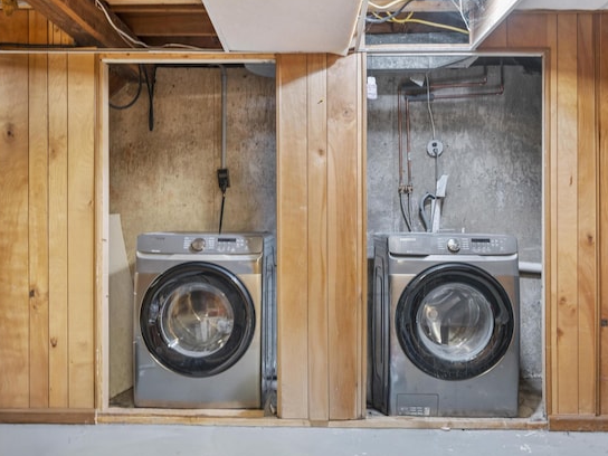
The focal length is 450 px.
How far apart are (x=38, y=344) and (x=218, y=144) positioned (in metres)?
1.53

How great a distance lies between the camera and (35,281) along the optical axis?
7.34ft

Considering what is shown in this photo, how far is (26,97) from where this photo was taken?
7.32 feet

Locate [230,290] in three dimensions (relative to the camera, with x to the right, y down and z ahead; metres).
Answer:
(-0.37, 0.31, 2.26)

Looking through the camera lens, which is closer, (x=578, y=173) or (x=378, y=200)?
(x=578, y=173)

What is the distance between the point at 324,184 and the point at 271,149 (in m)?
0.89

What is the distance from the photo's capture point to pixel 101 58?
7.34 ft

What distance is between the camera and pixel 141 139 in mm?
2956

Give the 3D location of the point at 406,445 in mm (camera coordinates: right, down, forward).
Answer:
(455, 967, 2001)

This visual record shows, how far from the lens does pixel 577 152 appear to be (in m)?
2.13

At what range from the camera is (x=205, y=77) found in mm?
2946

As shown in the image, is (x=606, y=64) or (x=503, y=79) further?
(x=503, y=79)

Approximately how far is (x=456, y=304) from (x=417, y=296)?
23 cm

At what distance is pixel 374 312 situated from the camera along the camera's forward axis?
7.68 feet

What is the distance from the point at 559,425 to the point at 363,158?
1574 millimetres

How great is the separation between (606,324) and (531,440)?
2.16 ft

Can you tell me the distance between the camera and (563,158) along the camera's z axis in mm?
2135

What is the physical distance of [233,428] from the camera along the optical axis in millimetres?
2163

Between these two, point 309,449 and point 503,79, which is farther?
point 503,79

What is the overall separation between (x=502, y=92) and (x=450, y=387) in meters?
1.86

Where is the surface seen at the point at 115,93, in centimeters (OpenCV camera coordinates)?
(-118, -85, 283)
